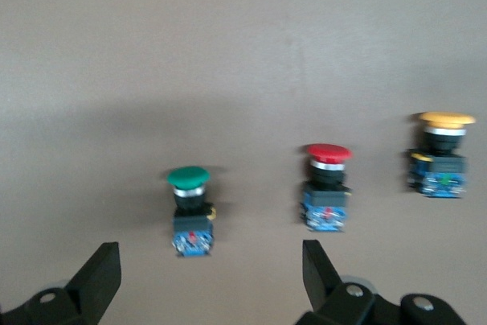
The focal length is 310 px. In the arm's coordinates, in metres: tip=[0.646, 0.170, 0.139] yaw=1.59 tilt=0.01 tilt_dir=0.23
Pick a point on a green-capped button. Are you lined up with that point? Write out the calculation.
Green-capped button: at (187, 178)
Where the gripper would land: (219, 176)
Gap right in the image ≈ -0.027 m
Gap up in the image ≈ 0.007 m
Image right, in the arm's axes = (cos(yaw), sin(yaw)) = (cos(1.59), sin(1.59)) = (-0.019, 1.000)
Image up, in the arm's axes = (-sin(yaw), cos(yaw)) = (-1.000, -0.019)
Move = gap right · image right + gap up · image up = -0.027 · (-0.019, 1.000) + 0.007 · (-1.000, -0.019) = (-0.006, -0.027) m
New position = tip + move = (0.646, 0.170) + (-0.006, -0.027) = (0.640, 0.143) m
Distance to move = √((-0.006)² + (-0.027)²) = 0.028 m
Lined up (within 0.02 m)? 0.028 ≥ 0.02, so no
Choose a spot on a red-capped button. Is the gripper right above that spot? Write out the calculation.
Red-capped button: at (329, 154)
Where the gripper would land: (219, 176)
Gap right in the image ≈ 0.099 m
Gap up in the image ≈ 0.027 m
Image right, in the arm's axes = (cos(yaw), sin(yaw)) = (cos(1.59), sin(1.59)) = (-0.019, 1.000)
Image up, in the arm's axes = (-sin(yaw), cos(yaw)) = (-1.000, -0.019)
Move = gap right · image right + gap up · image up = 0.099 · (-0.019, 1.000) + 0.027 · (-1.000, -0.019) = (-0.029, 0.098) m
New position = tip + move = (0.646, 0.170) + (-0.029, 0.098) = (0.617, 0.268) m
Distance to move = √((-0.029)² + 0.098²) = 0.102 m
Lined up (within 0.02 m)? 0.102 ≥ 0.02, so no
